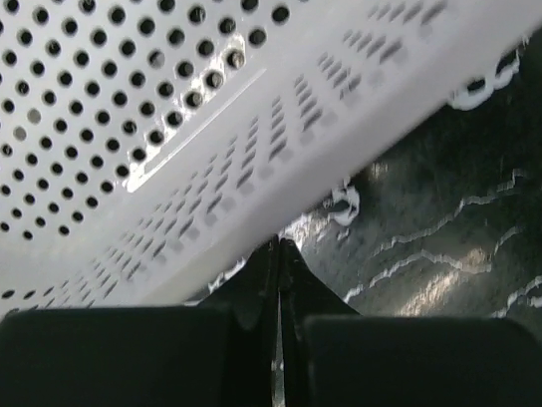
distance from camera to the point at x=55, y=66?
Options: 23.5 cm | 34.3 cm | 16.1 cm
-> 16.1 cm
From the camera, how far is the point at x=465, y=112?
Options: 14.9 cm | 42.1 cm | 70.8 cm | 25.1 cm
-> 14.9 cm
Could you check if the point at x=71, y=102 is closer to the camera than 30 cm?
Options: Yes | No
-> Yes
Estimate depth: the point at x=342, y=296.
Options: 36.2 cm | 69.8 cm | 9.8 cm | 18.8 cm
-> 18.8 cm
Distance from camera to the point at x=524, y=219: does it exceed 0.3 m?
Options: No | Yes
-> No
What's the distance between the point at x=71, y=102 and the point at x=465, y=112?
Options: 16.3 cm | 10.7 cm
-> 16.3 cm
